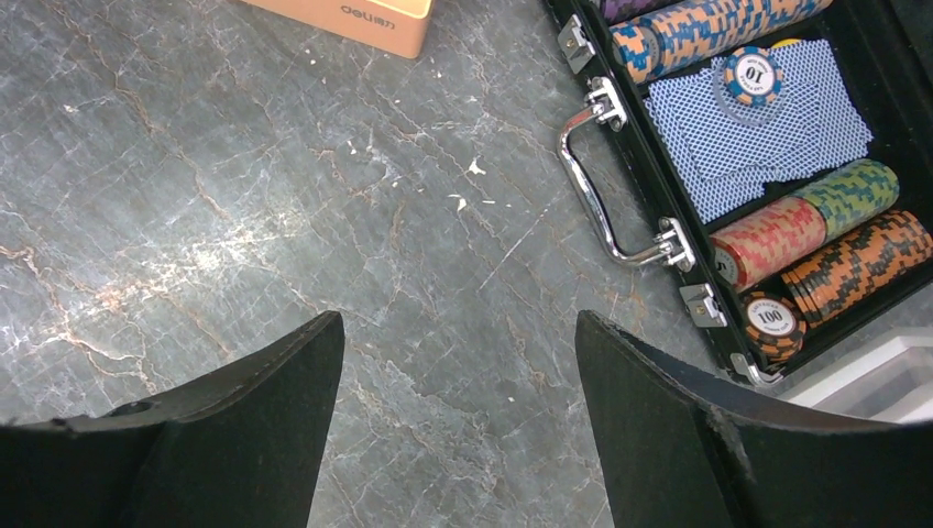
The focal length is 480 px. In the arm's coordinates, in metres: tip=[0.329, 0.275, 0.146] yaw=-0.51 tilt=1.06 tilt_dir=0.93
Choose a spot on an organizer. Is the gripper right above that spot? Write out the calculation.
Organizer: pixel (879, 39)
Going straight down, the gripper lands at: (410, 328)
Offset right in the image ≈ 0.321 m
Offset up in the image ≈ 0.200 m
Image right, in the arm's axes = (cos(yaw), sin(yaw)) = (cos(-0.51), sin(-0.51)) = (0.873, -0.488)
Image up, in the arm's axes = (-sin(yaw), cos(yaw)) = (0.488, 0.873)
Move = offset right × image right + offset up × image up = 0.321 × (0.873, -0.488) + 0.200 × (0.488, 0.873) = (0.378, 0.018) m
New position = tip + move = (0.329, 0.275) + (0.378, 0.018) = (0.707, 0.293) m
Length of the move = √(0.378² + 0.018²) = 0.378 m
Lined up (within 0.02 m)? 0.378 ≥ 0.02, so no
